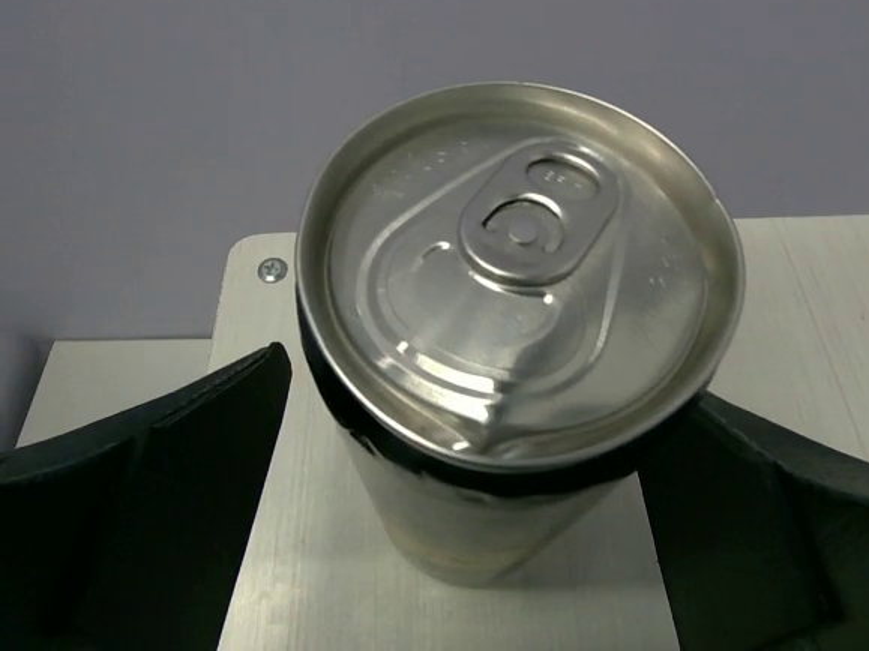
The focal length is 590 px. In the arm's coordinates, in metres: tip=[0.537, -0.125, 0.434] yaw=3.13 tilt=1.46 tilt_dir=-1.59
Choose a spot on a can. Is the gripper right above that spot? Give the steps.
Can: at (521, 264)
Where the gripper would land: (454, 364)
Error right in the picture ≈ 0.007 m
Error up in the picture ≈ -0.025 m, ignoring height (the point only appears above the landing spot because of the viewpoint)
Picture right, in the arm's axes = (cos(yaw), sin(yaw)) = (cos(3.13), sin(3.13)) = (-1.000, 0.012)
Picture up, in the arm's axes = (-sin(yaw), cos(yaw)) = (-0.012, -1.000)
Move = error right · picture right + error up · picture up = 0.007 · (-1.000, 0.012) + (-0.025) · (-0.012, -1.000) = (-0.007, 0.025) m
Goal = tip + move = (0.537, -0.125) + (-0.007, 0.025) = (0.530, -0.100) m
Distance to move = √((-0.007)² + 0.025²) = 0.026 m
Lined up (within 0.02 m)? 0.026 ≥ 0.02, so no
